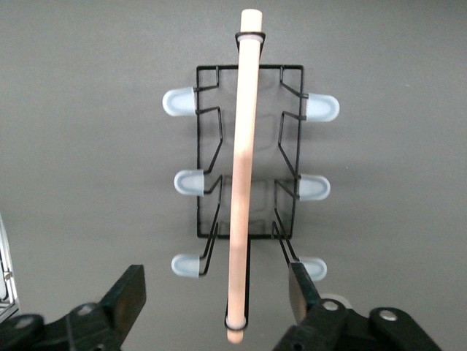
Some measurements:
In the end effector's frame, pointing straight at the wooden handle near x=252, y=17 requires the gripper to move up.
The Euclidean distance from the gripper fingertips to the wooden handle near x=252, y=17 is 16.6cm.
